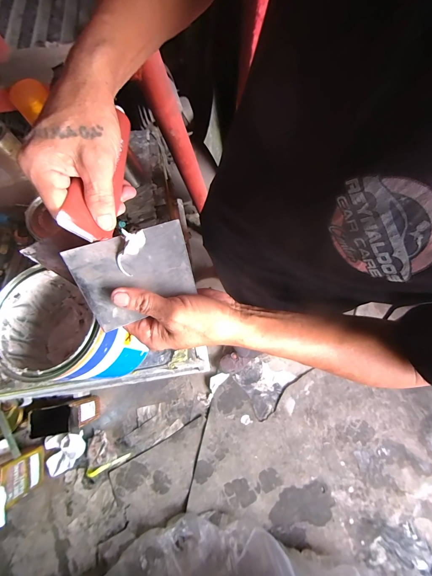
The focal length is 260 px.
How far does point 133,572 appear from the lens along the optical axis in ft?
3.302

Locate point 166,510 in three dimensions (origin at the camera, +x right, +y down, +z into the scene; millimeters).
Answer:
(-208, 944, 1108)

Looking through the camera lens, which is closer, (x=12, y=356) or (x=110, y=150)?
(x=110, y=150)

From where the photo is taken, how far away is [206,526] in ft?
3.423

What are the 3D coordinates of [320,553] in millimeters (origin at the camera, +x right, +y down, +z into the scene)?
(423, 1073, 1054)

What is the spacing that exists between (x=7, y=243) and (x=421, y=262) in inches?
28.99

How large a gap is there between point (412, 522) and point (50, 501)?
1.539 meters

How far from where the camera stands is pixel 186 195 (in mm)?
1231

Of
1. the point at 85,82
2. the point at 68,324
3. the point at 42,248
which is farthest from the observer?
the point at 68,324

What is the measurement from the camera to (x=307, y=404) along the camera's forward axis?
48.19 inches

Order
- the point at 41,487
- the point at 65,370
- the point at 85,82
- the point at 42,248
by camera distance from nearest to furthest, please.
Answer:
1. the point at 85,82
2. the point at 42,248
3. the point at 65,370
4. the point at 41,487

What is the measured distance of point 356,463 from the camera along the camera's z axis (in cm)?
114.9

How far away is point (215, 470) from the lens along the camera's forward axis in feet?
3.749

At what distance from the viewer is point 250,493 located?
1118mm

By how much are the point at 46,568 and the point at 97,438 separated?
50.3 centimetres

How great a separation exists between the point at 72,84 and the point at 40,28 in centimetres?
174.3

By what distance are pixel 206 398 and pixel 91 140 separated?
1.206 meters

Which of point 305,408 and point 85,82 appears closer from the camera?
point 85,82

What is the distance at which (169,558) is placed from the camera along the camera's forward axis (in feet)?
3.401

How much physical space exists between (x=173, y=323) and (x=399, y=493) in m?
1.492

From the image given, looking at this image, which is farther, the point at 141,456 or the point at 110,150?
the point at 141,456

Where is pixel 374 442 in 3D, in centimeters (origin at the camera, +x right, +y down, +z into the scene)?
(71.0, 69.1, 116.8)

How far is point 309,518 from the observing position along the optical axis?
109.6cm
